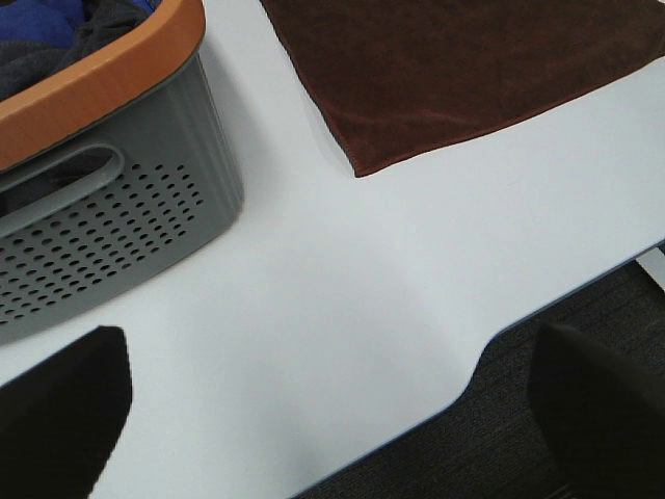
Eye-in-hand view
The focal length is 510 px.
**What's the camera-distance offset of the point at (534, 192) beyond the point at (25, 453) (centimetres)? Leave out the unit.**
31.8

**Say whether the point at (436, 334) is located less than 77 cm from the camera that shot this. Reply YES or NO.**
YES

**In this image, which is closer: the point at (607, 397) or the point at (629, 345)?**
point at (607, 397)

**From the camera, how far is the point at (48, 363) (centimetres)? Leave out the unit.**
9.7

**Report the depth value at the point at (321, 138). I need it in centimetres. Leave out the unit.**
43.8

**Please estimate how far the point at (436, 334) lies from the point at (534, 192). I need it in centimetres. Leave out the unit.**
14.0

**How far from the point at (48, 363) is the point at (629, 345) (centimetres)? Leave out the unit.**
126.2

